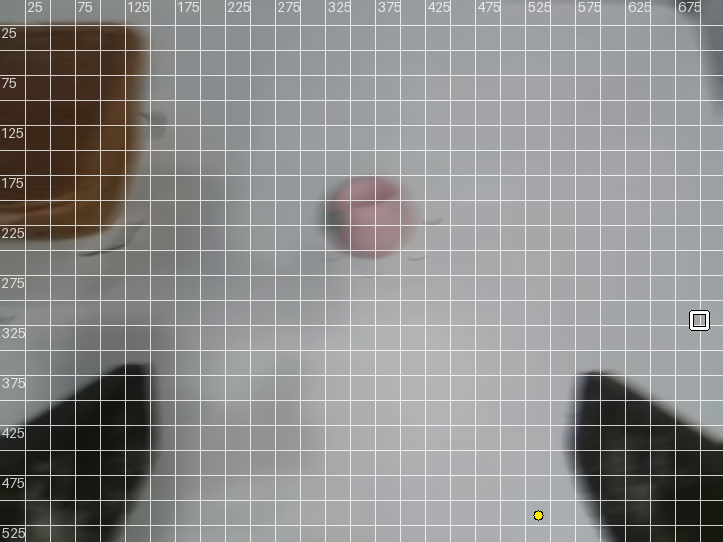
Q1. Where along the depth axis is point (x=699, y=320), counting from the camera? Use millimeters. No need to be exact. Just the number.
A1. 396

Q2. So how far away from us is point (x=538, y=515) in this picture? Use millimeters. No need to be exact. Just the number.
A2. 347

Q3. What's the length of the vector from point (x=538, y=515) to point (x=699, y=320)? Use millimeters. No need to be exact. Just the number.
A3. 173

